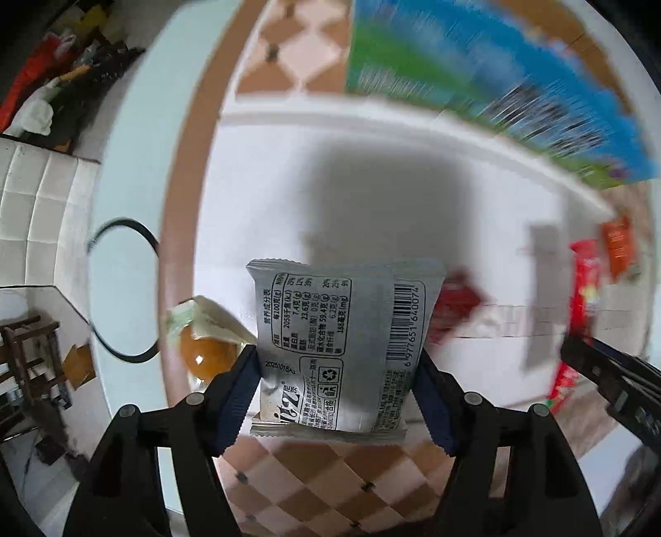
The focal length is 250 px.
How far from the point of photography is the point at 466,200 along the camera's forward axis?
16.0 cm

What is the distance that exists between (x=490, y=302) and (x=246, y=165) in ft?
0.66

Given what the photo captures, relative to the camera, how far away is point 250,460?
0.535 feet

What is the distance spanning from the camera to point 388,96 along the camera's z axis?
5.66 inches

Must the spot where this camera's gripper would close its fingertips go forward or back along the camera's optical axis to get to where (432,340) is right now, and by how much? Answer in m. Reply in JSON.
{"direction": "forward", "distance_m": 0.035}

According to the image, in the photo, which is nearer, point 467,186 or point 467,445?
point 467,445

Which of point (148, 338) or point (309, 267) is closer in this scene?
point (309, 267)

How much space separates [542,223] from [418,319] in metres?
0.18

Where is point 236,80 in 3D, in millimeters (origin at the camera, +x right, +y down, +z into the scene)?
(-77, -160, 144)

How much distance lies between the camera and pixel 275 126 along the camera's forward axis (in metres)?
0.15

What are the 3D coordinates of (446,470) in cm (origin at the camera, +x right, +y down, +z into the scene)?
(11.0, 18.3, 17.6)

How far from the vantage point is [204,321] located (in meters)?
0.15

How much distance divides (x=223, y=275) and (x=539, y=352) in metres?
0.28

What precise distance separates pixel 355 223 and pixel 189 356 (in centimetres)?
13.8

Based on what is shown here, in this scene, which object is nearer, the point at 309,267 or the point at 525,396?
the point at 309,267

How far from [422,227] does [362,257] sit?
0.05 metres

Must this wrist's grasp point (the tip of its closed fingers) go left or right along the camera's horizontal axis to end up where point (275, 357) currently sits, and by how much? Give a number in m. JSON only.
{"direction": "left", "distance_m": 0.023}

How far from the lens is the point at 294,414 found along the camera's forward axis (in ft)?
0.33

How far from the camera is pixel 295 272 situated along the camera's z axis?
0.313ft

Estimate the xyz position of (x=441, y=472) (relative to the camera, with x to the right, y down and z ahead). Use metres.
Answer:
(0.104, 0.184, 0.176)

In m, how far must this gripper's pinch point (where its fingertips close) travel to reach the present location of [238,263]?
0.08

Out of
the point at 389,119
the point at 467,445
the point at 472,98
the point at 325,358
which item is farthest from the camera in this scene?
the point at 389,119

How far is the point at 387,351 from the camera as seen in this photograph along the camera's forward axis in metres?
0.09

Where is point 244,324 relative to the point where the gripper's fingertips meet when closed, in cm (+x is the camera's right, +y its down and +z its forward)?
(-5.8, -0.6, 2.7)

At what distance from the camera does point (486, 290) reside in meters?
0.17

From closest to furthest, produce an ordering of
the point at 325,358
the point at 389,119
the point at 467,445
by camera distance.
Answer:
the point at 467,445
the point at 325,358
the point at 389,119

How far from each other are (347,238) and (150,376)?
0.620ft
